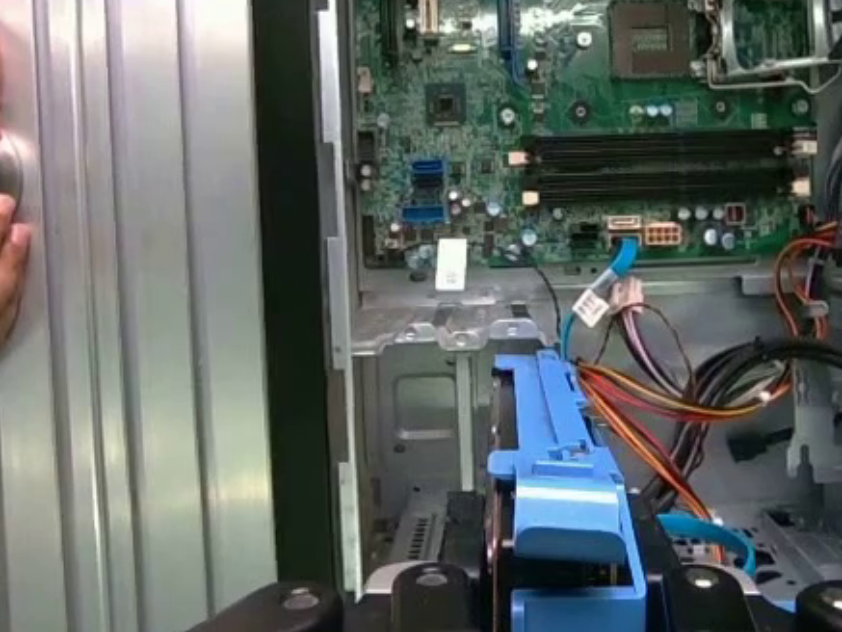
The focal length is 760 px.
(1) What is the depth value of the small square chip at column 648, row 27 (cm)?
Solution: about 40.7 cm
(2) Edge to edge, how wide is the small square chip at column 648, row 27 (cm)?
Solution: about 4.1 cm
